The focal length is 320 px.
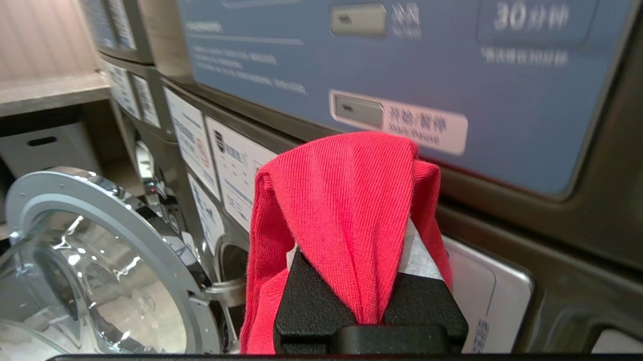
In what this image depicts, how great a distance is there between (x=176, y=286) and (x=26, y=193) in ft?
0.92

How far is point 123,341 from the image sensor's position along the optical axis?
1.685 feet

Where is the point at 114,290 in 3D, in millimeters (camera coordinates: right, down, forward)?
(-323, 171, 498)

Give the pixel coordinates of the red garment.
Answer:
(347, 200)

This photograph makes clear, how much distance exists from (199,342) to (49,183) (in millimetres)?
339

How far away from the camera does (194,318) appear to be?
0.49 m

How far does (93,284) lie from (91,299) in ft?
0.10

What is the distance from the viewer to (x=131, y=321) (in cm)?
50.6

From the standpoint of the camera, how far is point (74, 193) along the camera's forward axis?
49.4 centimetres

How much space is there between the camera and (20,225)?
0.53 metres

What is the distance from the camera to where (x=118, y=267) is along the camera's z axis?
0.49 meters

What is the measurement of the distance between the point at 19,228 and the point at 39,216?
0.177 ft

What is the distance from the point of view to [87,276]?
0.50 metres

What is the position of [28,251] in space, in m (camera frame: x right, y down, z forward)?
(-0.474, 0.116, 0.517)

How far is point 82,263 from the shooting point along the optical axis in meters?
0.50
